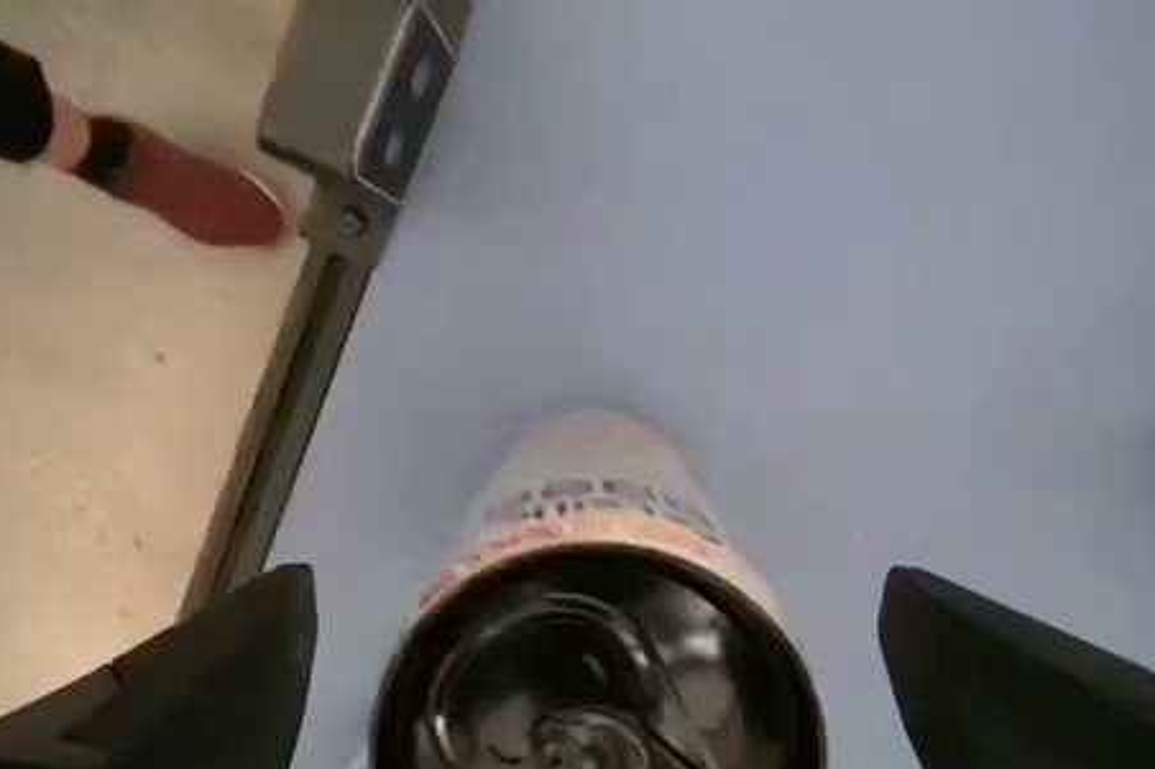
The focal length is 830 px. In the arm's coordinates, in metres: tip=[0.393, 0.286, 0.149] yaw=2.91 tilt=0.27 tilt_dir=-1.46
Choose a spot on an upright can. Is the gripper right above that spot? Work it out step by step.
Upright can: at (594, 711)
Where the gripper would land: (614, 606)
Gap right in the image ≈ -0.002 m
Gap up in the image ≈ -0.010 m
Image right, in the arm's axes = (cos(yaw), sin(yaw)) = (cos(2.91), sin(2.91)) = (-0.973, 0.230)
Image up, in the arm's axes = (-sin(yaw), cos(yaw)) = (-0.230, -0.973)
Move = gap right × image right + gap up × image up = -0.002 × (-0.973, 0.230) + (-0.010) × (-0.230, -0.973) = (0.004, 0.009) m
New position = tip + move = (0.393, 0.286) + (0.004, 0.009) = (0.397, 0.295) m
Distance to move = √(0.004² + 0.009²) = 0.010 m
Lined up (within 0.02 m)? 0.010 < 0.02, so yes
